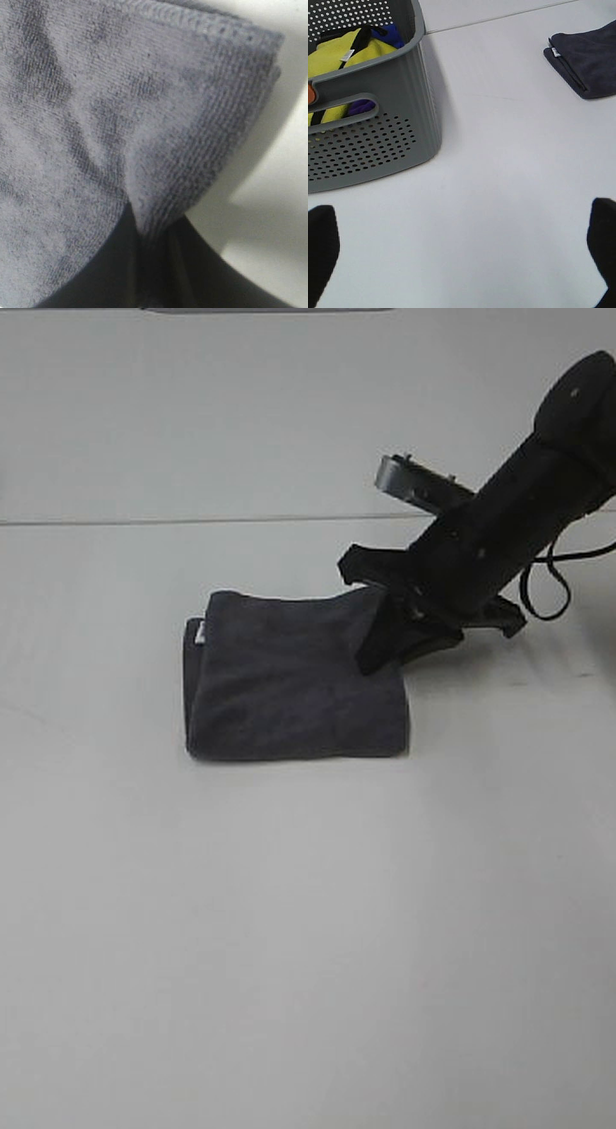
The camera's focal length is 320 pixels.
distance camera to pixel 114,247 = 9 centimetres
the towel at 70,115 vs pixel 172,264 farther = The towel at 70,115
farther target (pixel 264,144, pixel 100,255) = Pixel 264,144
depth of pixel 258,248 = 14 centimetres
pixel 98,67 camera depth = 12 centimetres
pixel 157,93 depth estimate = 11 centimetres
